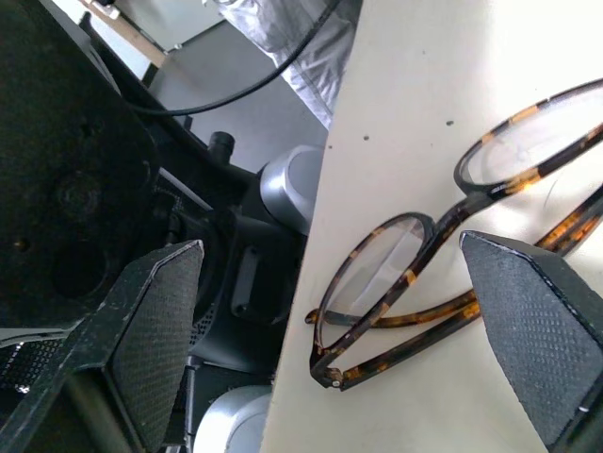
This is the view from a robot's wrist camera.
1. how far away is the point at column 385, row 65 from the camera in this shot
About 18.3 cm
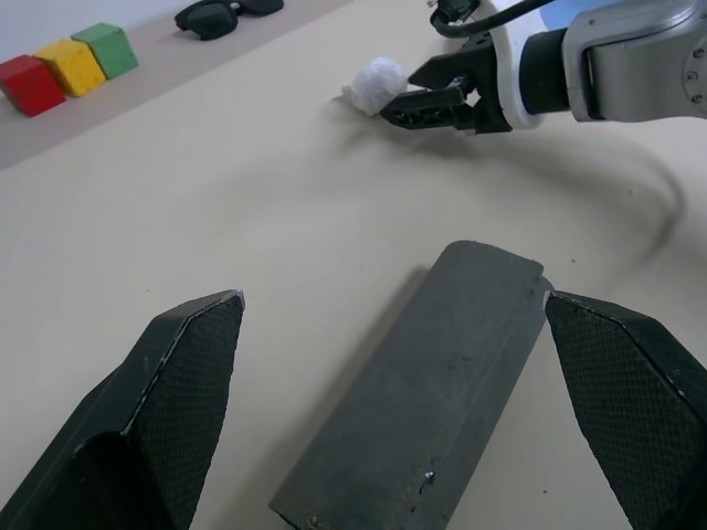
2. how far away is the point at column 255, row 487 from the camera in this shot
About 18.1 cm
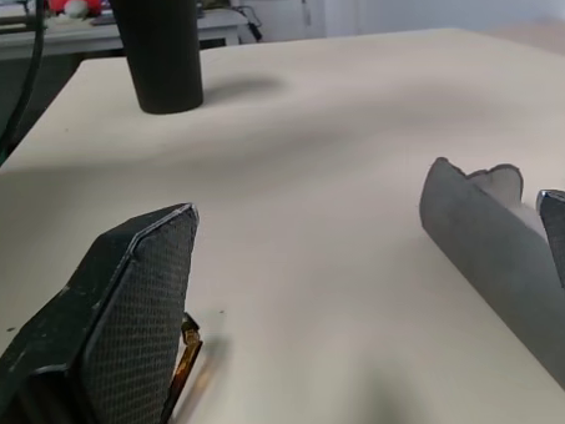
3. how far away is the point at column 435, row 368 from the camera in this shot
About 16.1 cm
